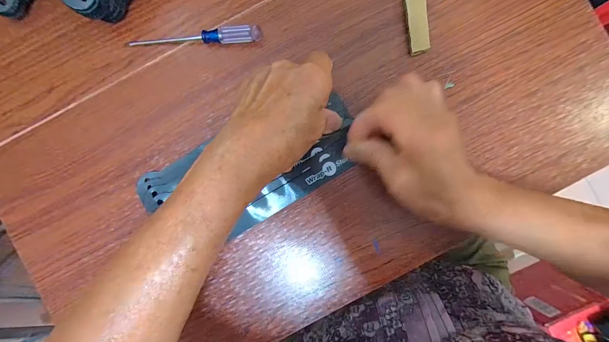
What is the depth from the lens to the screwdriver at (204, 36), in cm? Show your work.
Opposite edges: (128, 43), (261, 33)
True size across the view ~ 12.2 cm
Size in the image = sqrt((261 - 128)**2 + (43 - 33)**2) = 133 px
Focal length ~ 260 px
Depth = focal length * true size / size in the image = 260 * 12.2 / 133 = 23.8 cm
